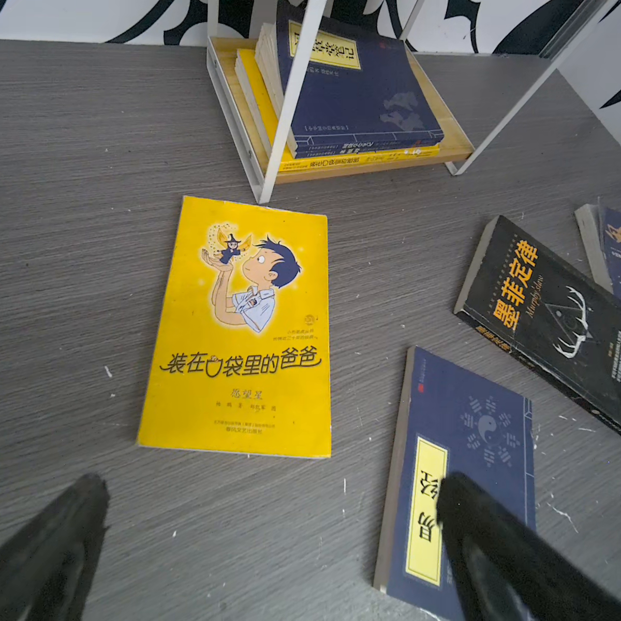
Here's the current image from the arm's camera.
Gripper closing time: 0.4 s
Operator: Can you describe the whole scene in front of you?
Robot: Several books with Chinese titles lie on a grey wood-grain surface, including a yellow one with a cartoon boy on its cover, a dark blue one and a black one. Behind them, more books are stacked on a small wooden shelf with a white frame. Two dark, blurry gripper fingers show at the bottom of the view.
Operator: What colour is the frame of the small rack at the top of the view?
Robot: White
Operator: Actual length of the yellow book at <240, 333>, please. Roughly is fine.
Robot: It's 211 mm long.
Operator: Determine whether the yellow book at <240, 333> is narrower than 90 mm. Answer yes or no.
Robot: no
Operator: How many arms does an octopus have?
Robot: Eight
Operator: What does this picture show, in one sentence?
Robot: It shows books spread out on a grey surface in front of a small rack holding more books, with dark gripper fingers at the lower edge.
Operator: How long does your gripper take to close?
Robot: 0.4 s
